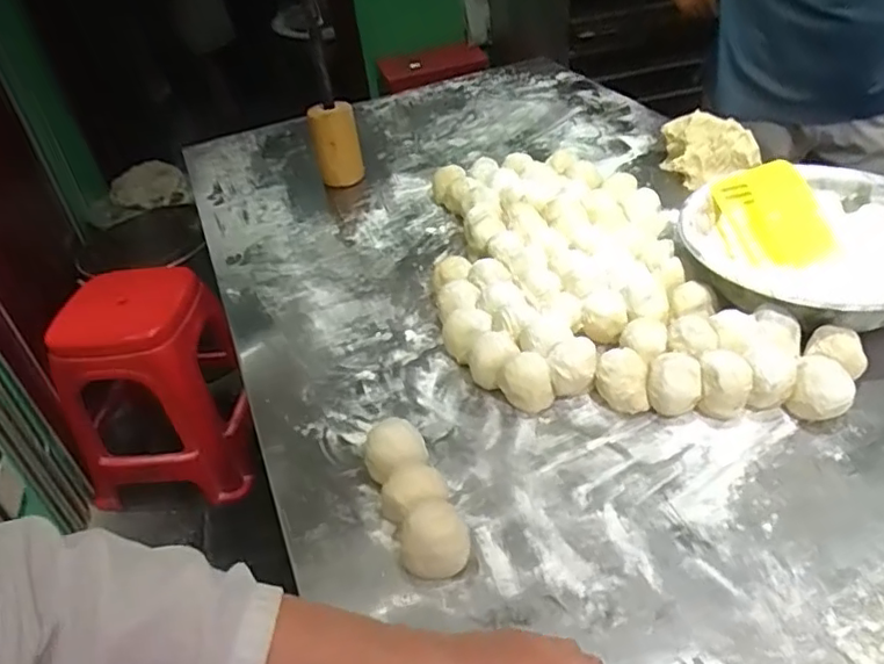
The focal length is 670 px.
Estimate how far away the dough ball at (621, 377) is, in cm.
62.9
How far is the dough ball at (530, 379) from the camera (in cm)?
64.4
